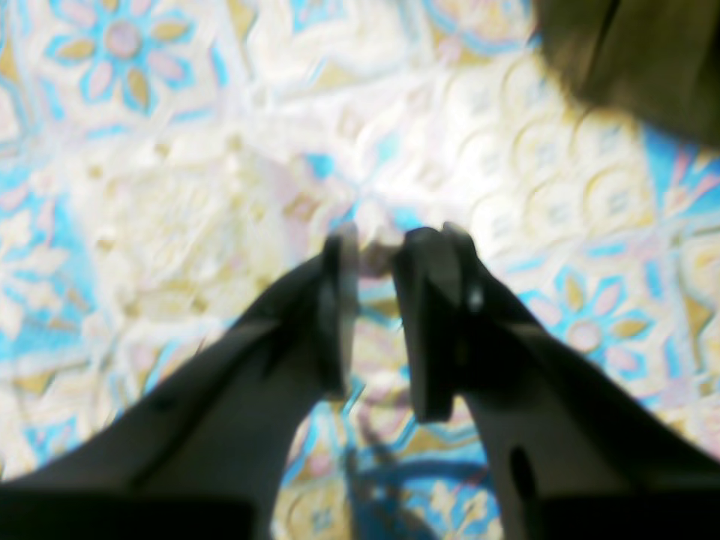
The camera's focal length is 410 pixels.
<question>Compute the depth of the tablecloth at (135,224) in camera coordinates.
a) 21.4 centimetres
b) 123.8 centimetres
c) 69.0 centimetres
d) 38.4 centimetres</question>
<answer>a</answer>
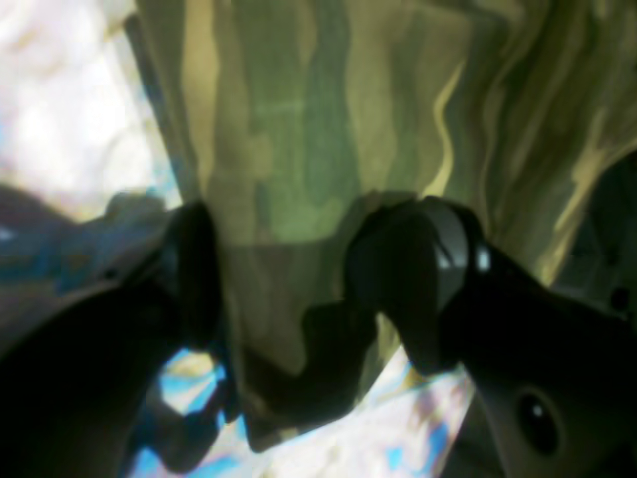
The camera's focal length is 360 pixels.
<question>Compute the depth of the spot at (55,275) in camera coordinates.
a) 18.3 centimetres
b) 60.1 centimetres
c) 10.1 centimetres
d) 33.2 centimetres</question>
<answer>c</answer>
